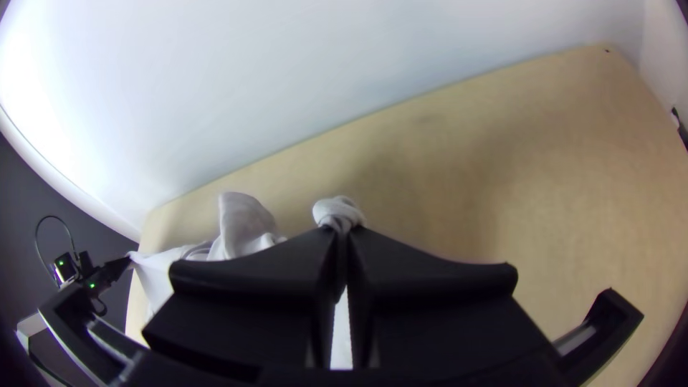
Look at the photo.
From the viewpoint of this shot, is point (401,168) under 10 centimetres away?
nope
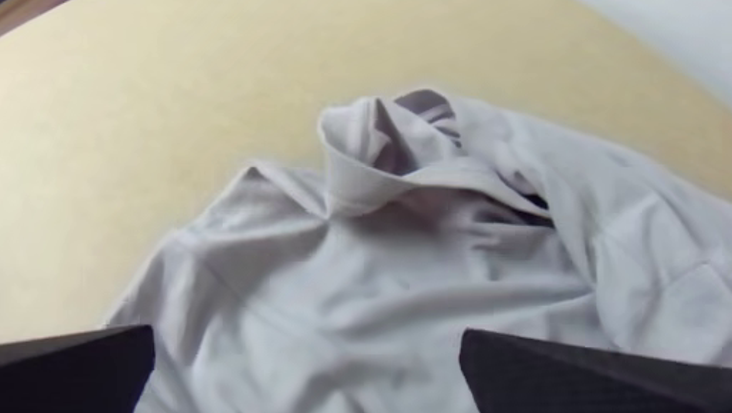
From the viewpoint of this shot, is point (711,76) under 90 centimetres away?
yep
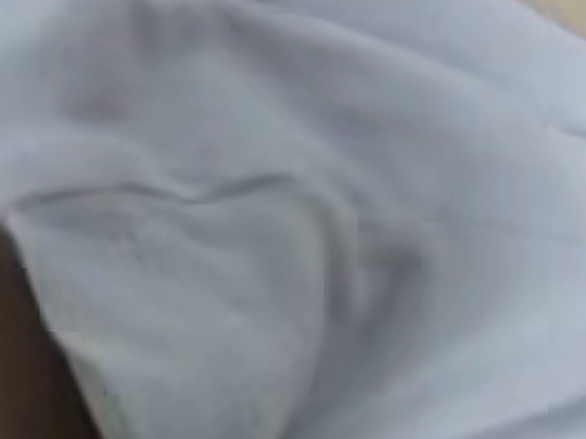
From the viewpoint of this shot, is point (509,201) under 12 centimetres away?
nope
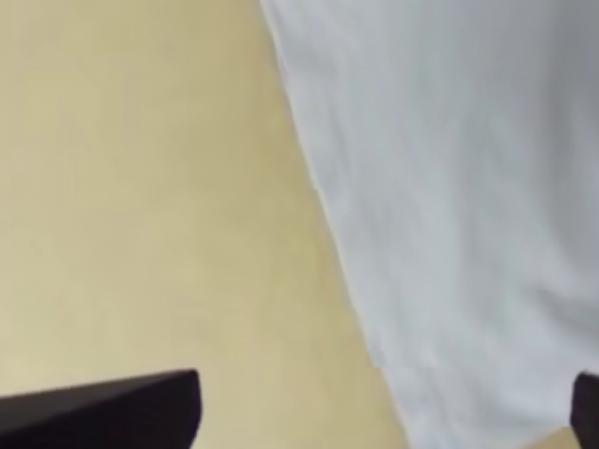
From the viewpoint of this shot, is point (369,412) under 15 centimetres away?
nope
